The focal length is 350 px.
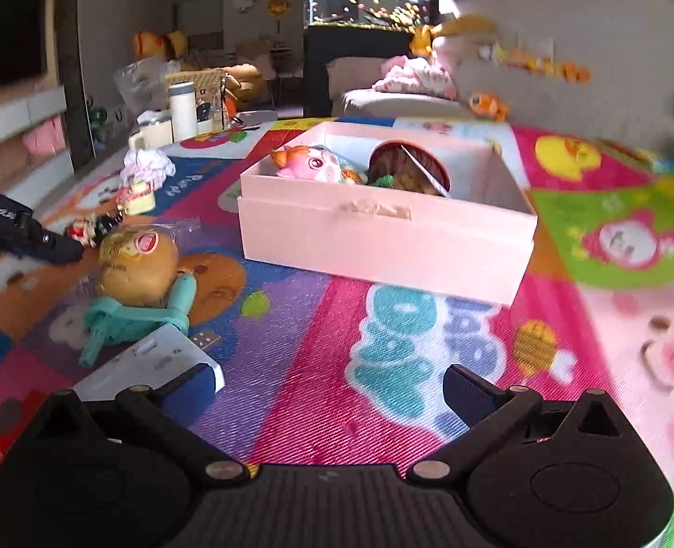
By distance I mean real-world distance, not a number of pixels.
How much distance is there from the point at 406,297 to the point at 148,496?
0.206m

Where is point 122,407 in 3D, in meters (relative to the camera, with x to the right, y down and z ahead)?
(-0.052, 0.033, 0.070)

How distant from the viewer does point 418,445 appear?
14.5 cm

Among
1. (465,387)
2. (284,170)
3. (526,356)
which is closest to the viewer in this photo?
(465,387)

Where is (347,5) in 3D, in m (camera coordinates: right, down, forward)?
(0.085, -1.915, 1.977)

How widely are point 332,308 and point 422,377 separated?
0.238ft

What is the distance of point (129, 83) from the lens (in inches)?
33.29

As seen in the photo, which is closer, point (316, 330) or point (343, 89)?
point (316, 330)

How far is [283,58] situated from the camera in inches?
150.71

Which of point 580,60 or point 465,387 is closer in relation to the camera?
point 465,387

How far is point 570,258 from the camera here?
282 millimetres

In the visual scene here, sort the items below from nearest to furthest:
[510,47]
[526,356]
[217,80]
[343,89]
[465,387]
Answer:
[465,387]
[526,356]
[217,80]
[510,47]
[343,89]

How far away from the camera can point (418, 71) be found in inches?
68.89

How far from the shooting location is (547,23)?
3.744ft

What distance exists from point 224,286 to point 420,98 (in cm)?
168.5

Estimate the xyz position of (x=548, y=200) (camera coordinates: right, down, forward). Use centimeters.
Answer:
(26.1, -9.2, 37.1)

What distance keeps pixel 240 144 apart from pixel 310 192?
1.163 feet

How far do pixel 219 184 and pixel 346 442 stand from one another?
0.338 meters

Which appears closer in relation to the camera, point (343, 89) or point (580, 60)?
point (580, 60)

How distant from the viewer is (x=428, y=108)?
1348 millimetres

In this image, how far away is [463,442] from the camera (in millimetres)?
63

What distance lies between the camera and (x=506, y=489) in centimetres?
4.6

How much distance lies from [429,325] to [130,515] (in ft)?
0.642
